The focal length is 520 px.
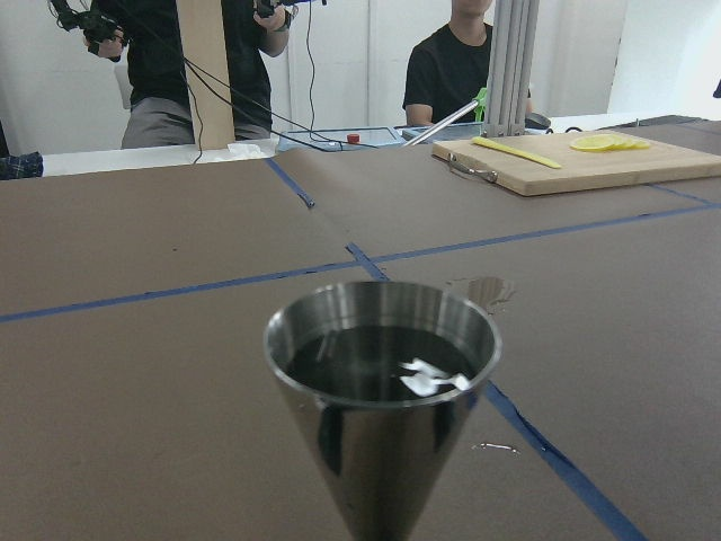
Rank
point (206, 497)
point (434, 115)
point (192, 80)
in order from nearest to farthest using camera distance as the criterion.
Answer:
point (206, 497) → point (192, 80) → point (434, 115)

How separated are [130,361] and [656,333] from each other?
12.63 inches

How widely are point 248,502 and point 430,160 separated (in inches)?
24.12

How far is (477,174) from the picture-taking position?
654mm

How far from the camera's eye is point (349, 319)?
125 mm

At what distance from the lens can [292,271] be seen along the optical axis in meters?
0.415

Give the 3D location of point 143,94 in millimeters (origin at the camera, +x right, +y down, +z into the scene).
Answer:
(-633, -522, 1522)

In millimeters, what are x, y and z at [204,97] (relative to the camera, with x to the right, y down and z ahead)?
(-374, -420, 1250)

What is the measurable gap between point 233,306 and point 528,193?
369 mm

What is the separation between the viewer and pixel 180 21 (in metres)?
1.182

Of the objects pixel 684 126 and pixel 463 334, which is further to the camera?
pixel 684 126

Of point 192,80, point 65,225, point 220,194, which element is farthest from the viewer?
point 192,80

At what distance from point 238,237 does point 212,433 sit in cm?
25.9

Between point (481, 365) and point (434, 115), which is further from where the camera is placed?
point (434, 115)

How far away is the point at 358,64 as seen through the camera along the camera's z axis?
8.767 feet

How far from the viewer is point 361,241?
47.1 centimetres

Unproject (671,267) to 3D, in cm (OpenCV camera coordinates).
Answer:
(24.8, -0.5, 41.8)

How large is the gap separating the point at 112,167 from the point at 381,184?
2.563ft

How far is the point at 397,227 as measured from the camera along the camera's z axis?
1.651ft

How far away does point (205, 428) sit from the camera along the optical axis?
253mm

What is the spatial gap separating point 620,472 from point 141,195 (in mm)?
556

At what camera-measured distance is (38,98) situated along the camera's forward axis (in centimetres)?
221.6
